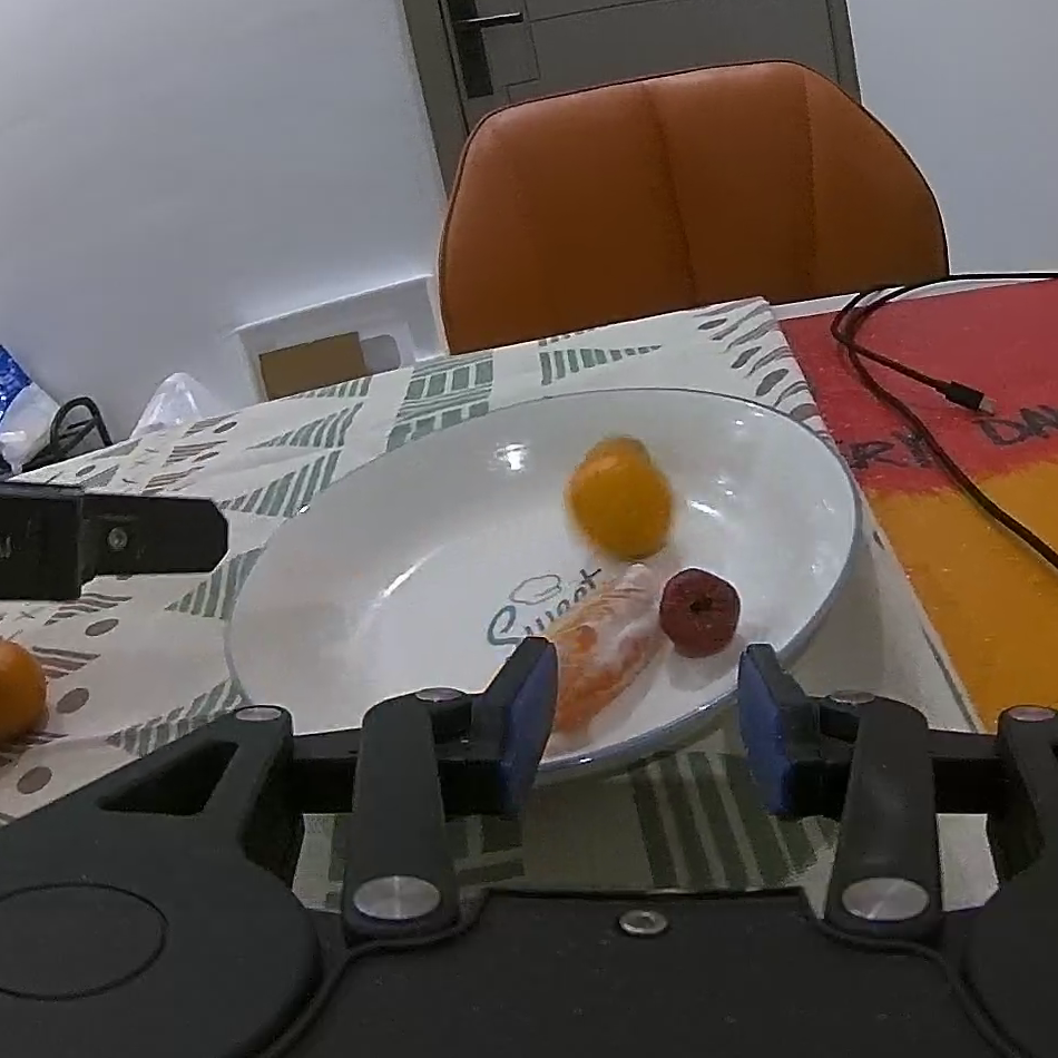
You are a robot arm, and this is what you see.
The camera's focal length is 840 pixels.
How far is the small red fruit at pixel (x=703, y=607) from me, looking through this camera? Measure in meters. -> Roughly 0.240 m
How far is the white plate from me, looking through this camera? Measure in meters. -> Roughly 0.320 m
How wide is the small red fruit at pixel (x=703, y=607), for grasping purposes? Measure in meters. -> Roughly 0.023 m
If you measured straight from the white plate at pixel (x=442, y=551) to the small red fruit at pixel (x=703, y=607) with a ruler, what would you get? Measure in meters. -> Roughly 0.125 m
